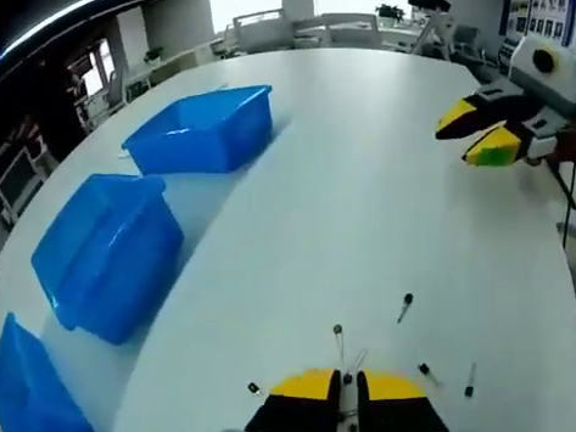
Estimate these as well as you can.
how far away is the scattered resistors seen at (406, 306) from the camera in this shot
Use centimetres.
approx. 12.9 cm

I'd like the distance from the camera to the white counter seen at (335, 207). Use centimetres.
approx. 19.3 cm

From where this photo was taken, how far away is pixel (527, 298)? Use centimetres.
approx. 10.8 cm

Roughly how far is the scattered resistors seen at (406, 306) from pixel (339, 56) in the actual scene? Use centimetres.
approx. 71.9 cm

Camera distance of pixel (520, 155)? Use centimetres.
approx. 13.2 cm

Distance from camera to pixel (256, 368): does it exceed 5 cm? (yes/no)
yes

